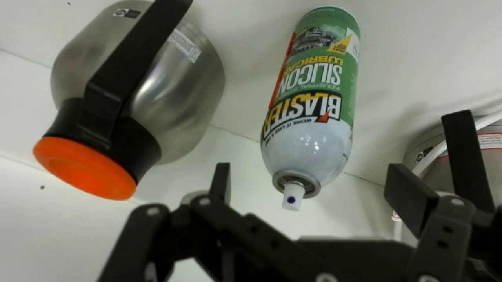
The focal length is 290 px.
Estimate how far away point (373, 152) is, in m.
0.42
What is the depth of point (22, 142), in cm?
39.8
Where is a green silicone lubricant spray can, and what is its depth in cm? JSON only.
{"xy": [306, 138], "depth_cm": 18.2}
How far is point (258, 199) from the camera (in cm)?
42.9
